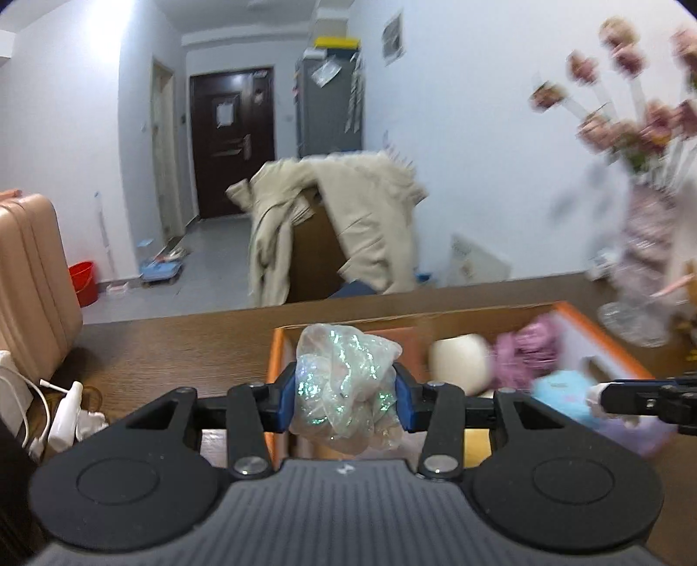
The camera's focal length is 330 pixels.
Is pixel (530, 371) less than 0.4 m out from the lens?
yes
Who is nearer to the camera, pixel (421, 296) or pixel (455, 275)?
pixel (421, 296)
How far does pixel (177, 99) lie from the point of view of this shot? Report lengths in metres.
3.07 m
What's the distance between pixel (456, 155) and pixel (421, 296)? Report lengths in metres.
1.08 m
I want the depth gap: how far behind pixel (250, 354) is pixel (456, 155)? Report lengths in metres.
0.94 m
